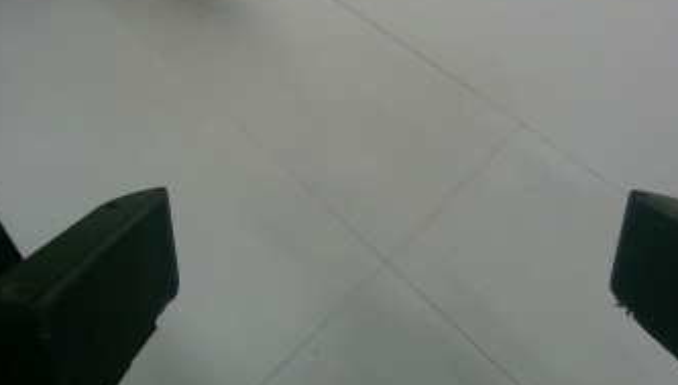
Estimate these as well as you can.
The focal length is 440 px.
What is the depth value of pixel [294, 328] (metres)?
That's 0.176m.
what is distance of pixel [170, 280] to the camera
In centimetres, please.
About 8.9cm from the camera.
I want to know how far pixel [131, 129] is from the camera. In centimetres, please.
Looks like 22.4cm.
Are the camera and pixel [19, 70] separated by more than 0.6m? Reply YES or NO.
NO
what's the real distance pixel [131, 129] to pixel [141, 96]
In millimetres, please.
About 20mm apart.
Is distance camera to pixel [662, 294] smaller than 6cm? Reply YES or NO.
NO
